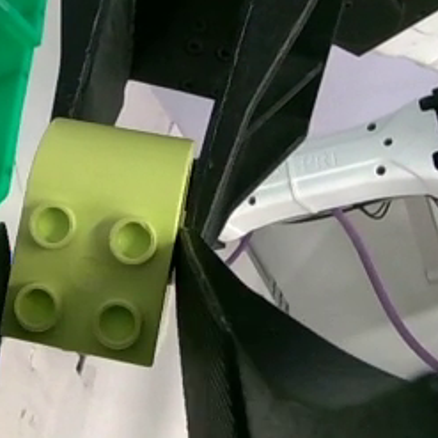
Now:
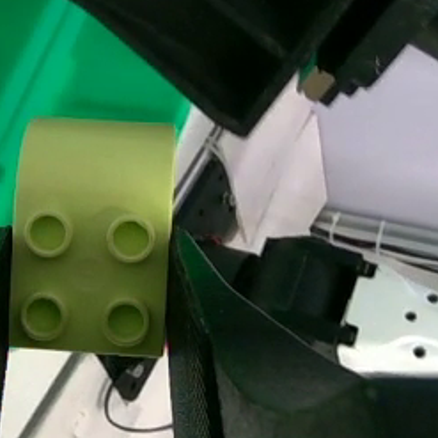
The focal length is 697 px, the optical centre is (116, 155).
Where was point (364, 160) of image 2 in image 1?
hidden
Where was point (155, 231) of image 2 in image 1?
moved
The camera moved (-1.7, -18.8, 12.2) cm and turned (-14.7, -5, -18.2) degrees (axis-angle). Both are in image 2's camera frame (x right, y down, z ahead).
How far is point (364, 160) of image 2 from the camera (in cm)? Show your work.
Same point in image 1: hidden, so can't triangulate
Depth: about 77.7 cm
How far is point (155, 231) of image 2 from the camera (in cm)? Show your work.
Same point in image 1: it moved, so can't triangulate
Depth: about 13.4 cm
